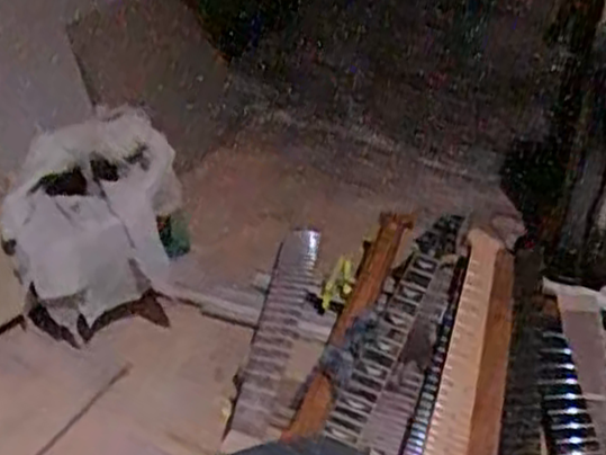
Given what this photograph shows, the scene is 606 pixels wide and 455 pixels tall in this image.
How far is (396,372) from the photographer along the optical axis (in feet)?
3.912

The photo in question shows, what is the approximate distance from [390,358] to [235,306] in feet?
1.047

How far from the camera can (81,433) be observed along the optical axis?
1.280 m

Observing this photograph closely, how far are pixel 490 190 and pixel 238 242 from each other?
50.1 centimetres

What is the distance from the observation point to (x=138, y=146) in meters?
1.287

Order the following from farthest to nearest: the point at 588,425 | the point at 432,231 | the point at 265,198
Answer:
the point at 265,198
the point at 432,231
the point at 588,425

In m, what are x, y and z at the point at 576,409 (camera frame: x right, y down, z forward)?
(0.375, 0.250, 1.175)

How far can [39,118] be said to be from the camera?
1272mm

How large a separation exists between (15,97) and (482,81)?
0.762m

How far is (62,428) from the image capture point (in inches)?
50.56

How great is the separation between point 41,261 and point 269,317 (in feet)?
1.303

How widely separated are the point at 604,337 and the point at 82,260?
0.807 m

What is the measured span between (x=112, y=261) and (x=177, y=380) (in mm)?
204

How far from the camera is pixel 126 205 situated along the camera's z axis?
127.2cm

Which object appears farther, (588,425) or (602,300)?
(602,300)

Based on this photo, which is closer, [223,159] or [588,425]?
[588,425]

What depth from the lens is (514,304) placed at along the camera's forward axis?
1321 mm

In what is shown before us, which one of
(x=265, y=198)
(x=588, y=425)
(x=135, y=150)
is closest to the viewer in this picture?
(x=588, y=425)

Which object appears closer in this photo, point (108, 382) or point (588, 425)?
point (588, 425)

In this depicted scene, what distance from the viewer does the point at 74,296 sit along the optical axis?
1248mm

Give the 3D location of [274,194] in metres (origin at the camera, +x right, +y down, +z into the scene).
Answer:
(-0.053, -0.063, 1.625)

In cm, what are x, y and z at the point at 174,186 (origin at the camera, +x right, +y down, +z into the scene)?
(-19.4, -6.2, 130.4)

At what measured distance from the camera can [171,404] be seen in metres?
1.288
